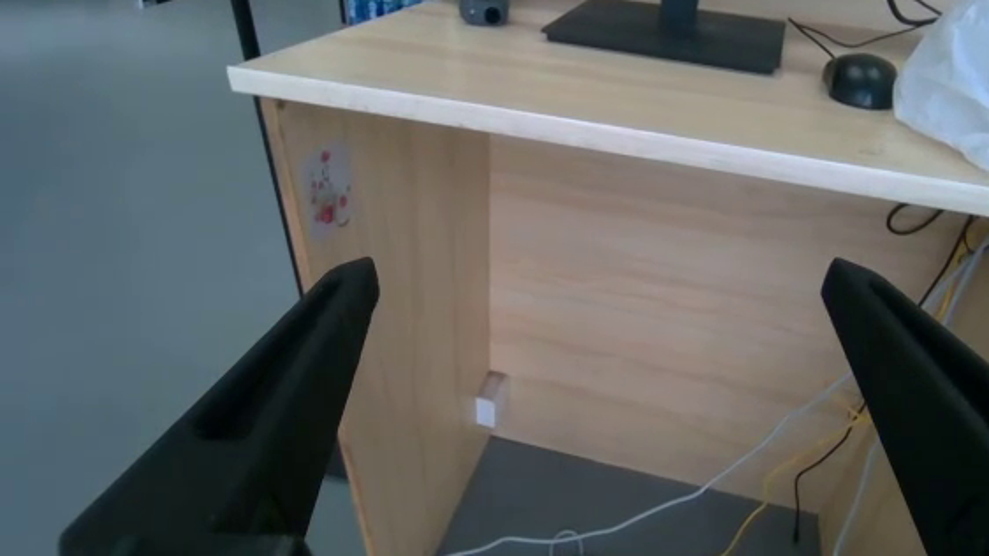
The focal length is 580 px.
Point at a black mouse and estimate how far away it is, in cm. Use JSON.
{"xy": [857, 76], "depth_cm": 44.3}
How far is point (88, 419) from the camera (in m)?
1.460
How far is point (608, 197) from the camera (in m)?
0.843
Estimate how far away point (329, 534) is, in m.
1.065
